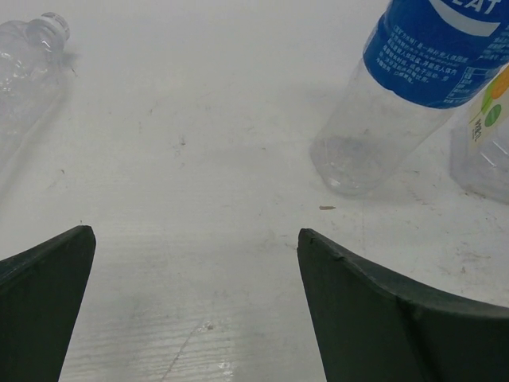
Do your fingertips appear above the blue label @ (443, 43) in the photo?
no
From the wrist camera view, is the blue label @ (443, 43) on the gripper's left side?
no
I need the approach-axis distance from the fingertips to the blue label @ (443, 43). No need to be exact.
around 3 inches
